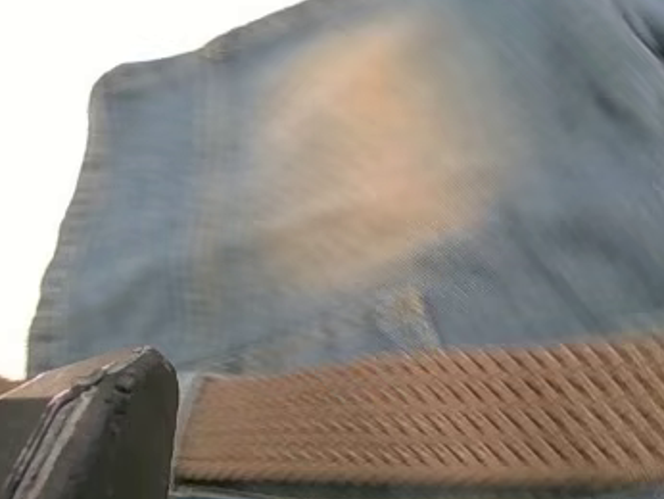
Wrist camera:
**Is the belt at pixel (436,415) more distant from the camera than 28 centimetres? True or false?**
False.

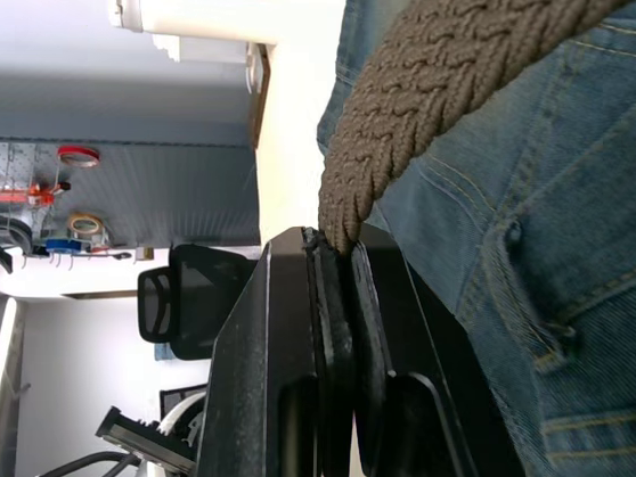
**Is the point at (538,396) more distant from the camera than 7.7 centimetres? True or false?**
True.

